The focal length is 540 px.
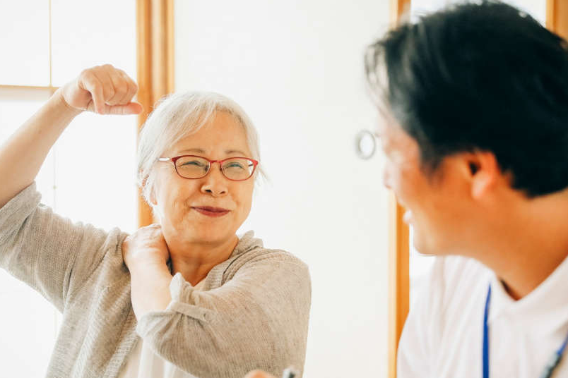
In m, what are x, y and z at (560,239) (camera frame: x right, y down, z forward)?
(0.39, 0.07, 0.77)

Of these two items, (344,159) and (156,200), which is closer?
(156,200)

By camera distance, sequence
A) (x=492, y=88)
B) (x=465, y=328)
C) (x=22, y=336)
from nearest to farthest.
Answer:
(x=492, y=88) < (x=465, y=328) < (x=22, y=336)

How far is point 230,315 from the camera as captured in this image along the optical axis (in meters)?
1.09

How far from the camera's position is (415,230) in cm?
84

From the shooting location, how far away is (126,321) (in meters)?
1.31

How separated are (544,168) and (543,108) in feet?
0.26

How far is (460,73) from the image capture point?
0.67m

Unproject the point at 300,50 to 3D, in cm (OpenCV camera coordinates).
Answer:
(8, -69, 273)

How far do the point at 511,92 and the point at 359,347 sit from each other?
2179 millimetres

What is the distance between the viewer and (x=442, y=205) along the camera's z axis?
30.4 inches

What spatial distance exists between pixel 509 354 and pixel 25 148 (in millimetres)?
1123

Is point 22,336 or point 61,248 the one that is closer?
point 61,248

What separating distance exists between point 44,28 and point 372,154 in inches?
63.9

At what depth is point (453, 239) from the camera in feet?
2.60

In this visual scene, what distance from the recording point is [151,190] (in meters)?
1.44

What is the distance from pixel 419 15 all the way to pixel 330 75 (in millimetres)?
1955

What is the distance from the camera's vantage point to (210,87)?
276 cm

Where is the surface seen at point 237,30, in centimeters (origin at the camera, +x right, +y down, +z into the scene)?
(-24, -81, 279)

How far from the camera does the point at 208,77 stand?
2763 millimetres

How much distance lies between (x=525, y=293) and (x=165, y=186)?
87 cm

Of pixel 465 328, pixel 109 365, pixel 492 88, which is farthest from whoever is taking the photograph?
pixel 109 365

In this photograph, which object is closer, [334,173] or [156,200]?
[156,200]
